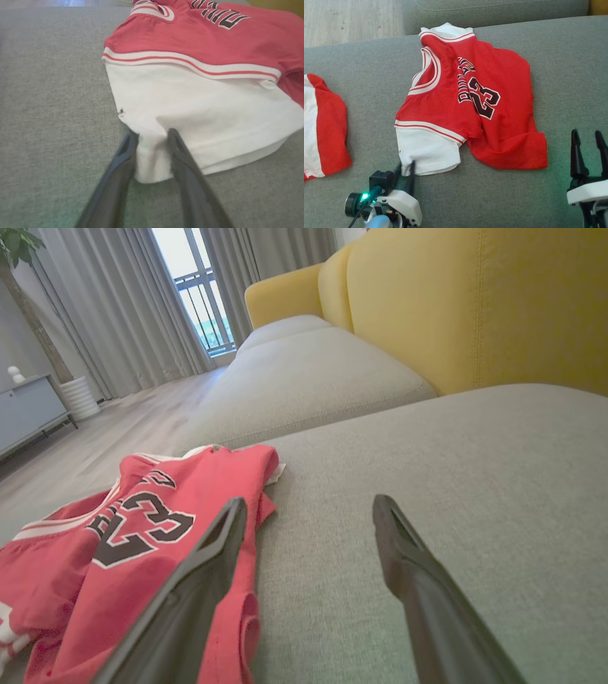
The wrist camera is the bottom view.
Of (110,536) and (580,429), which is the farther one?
(580,429)

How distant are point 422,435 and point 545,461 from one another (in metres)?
0.12

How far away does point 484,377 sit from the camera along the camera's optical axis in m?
0.54

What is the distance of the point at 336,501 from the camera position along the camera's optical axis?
0.27 m

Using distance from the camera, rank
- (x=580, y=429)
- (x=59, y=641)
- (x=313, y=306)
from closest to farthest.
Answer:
(x=59, y=641), (x=580, y=429), (x=313, y=306)

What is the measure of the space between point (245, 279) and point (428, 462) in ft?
11.53

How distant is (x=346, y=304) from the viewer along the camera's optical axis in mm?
1545

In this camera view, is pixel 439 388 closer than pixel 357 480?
No

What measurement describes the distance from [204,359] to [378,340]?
2923mm

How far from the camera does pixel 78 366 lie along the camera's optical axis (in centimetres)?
330.6

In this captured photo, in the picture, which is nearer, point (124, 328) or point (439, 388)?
point (439, 388)

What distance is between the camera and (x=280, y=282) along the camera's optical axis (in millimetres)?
2503

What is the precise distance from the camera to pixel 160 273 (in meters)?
3.20

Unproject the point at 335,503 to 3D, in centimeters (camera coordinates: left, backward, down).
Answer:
(-2.8, -26.7, 4.1)

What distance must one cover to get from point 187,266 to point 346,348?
3174 millimetres

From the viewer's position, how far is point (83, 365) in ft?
11.23

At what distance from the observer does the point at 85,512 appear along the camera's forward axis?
336 millimetres

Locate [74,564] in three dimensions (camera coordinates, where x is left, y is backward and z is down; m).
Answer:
(0.159, -0.208, 0.075)

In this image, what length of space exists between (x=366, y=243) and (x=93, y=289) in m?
3.33

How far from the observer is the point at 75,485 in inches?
60.98

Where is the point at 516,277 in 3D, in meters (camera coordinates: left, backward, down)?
(-0.311, -0.464, -0.262)

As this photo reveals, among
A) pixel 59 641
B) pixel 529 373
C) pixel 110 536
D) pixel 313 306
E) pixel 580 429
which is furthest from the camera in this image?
pixel 313 306

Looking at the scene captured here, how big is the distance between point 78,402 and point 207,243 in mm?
1935
